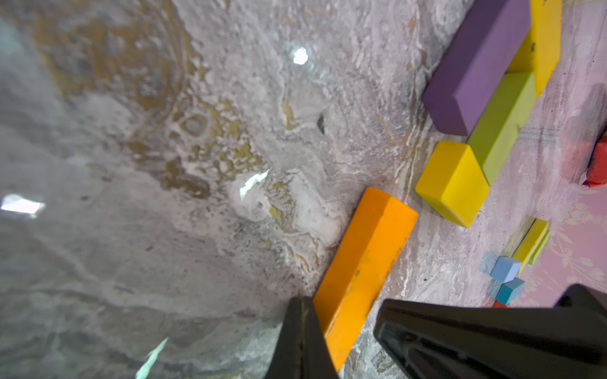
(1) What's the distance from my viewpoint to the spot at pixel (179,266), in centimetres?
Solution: 6.3 cm.
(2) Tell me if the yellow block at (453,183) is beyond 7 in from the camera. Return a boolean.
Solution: False
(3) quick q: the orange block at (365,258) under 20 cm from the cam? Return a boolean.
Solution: True
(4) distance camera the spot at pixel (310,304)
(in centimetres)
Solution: 8.7 cm.
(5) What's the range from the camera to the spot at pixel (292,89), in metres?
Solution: 0.065 m.
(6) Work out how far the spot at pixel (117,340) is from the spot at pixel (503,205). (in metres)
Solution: 0.319 m.
